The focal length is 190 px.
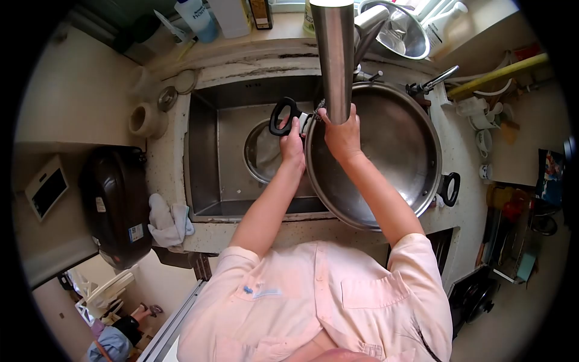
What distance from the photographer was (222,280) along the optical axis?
24.2 centimetres

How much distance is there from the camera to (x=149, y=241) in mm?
429

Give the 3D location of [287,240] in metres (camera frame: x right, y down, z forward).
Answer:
(-0.017, 0.156, 0.500)

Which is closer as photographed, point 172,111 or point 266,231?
point 266,231

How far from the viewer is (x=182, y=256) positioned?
63.8 centimetres

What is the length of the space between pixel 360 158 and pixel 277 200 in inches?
6.90

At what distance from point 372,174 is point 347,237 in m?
0.25

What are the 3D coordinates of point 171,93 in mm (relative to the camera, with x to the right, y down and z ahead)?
(-387, -290, 441)

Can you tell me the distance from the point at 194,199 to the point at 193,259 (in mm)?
350

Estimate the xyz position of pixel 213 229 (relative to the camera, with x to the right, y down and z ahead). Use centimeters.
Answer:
(-23.3, 13.0, 49.6)

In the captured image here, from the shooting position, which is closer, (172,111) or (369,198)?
(369,198)

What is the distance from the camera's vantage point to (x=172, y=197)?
0.48m

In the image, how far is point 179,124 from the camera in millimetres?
464

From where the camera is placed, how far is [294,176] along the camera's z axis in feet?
1.22

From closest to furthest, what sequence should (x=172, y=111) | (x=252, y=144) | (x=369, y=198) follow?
(x=369, y=198) < (x=172, y=111) < (x=252, y=144)

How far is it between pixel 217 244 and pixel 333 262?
0.35 meters

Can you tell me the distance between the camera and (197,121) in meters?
0.52

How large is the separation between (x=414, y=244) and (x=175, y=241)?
0.60 m

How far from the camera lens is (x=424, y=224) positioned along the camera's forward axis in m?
0.50

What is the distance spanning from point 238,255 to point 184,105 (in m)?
0.46

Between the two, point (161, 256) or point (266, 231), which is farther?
point (161, 256)

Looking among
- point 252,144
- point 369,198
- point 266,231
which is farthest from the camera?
point 252,144

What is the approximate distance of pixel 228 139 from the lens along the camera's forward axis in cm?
68.4
